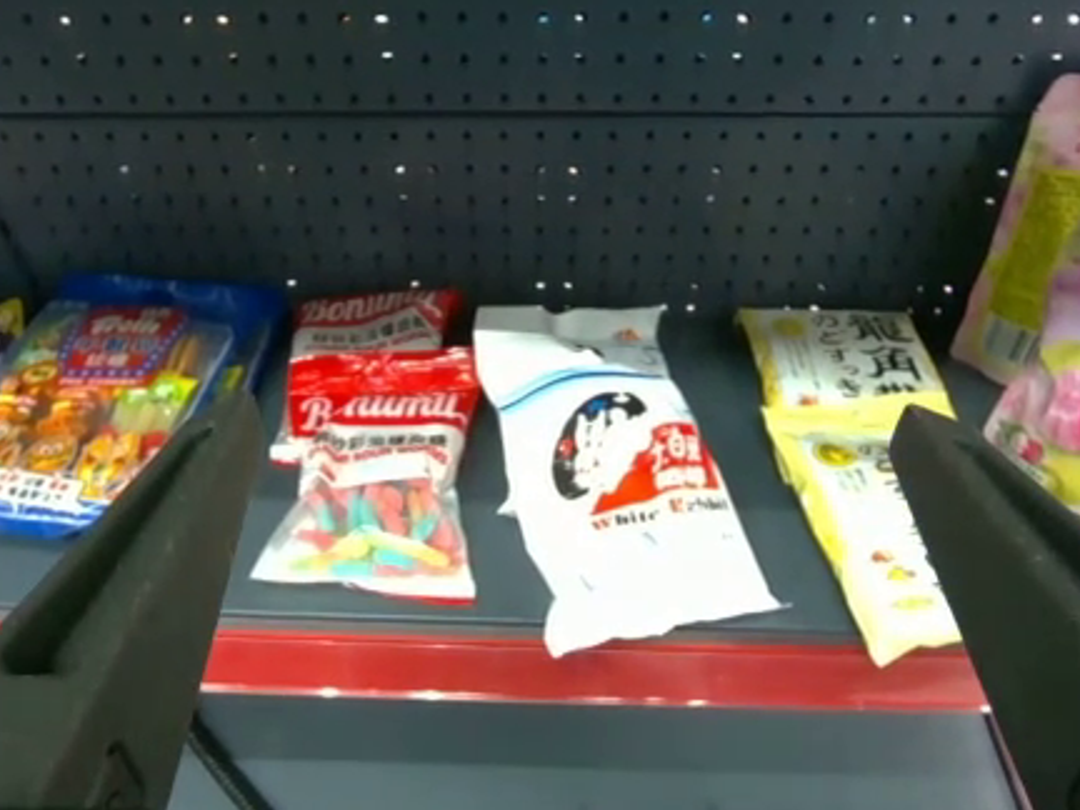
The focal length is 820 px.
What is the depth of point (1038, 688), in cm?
9.4
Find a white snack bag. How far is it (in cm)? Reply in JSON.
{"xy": [636, 546], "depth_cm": 42.2}
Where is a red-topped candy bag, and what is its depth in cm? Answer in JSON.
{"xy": [368, 536], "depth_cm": 44.6}
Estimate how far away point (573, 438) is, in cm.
45.4
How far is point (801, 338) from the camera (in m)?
0.566
